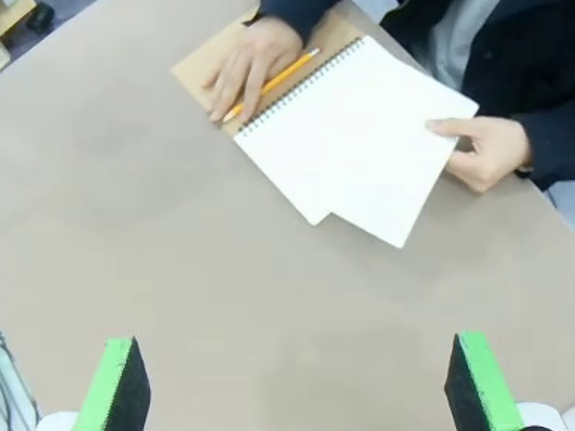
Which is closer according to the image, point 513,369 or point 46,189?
point 513,369

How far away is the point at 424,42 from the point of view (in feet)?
2.37

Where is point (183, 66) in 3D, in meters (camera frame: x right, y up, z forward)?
(-0.134, 0.189, 0.662)

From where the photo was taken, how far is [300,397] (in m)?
0.52

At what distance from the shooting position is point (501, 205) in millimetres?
548

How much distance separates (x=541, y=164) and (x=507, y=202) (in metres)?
0.06

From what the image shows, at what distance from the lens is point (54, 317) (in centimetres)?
57.9

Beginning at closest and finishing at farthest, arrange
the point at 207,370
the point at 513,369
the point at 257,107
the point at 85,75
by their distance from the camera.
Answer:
the point at 513,369 < the point at 207,370 < the point at 257,107 < the point at 85,75

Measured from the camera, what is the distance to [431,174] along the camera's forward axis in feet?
1.85

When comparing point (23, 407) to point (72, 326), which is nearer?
point (72, 326)

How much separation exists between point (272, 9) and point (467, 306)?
39.8 centimetres

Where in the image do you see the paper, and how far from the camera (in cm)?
(373, 170), 58.1 cm

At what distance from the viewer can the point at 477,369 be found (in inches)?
4.43

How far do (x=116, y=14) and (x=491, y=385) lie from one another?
74.6cm

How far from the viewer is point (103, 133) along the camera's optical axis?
2.122 ft

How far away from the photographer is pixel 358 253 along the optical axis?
554 millimetres

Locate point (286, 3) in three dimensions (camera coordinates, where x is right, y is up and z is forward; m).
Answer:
(-0.005, 0.247, 0.600)

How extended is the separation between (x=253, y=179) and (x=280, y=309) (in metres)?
0.15
